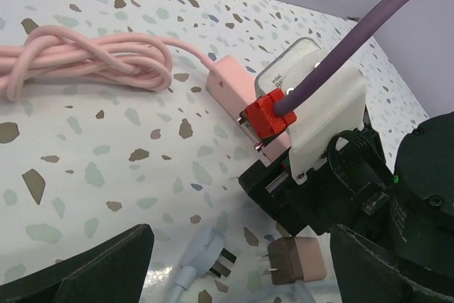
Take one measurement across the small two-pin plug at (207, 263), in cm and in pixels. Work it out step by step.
Physical size ≈ 4.1 cm
Opposite edges: (186, 250), (227, 276)
Apparent size = √((227 − 186)² + (276 − 250)²) = 49 px
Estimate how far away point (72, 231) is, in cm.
20.9
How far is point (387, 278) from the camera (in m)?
0.085
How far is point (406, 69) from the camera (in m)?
0.746
